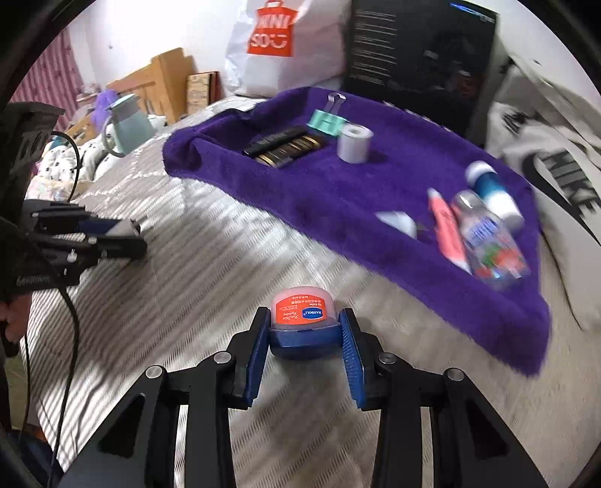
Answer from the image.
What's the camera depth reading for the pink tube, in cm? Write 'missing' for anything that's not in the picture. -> Around 14.9 centimeters.
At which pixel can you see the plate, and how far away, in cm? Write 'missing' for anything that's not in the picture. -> missing
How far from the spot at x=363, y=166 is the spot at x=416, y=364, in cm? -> Around 17.7 centimeters.
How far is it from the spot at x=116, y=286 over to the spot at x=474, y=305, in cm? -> Around 25.3 centimeters.
